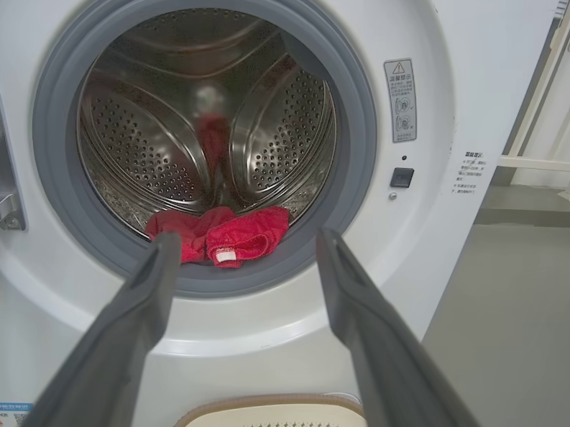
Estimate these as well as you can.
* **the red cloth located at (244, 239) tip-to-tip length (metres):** 0.12
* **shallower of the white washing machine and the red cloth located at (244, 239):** white washing machine
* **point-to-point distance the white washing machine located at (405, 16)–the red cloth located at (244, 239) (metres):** 0.30
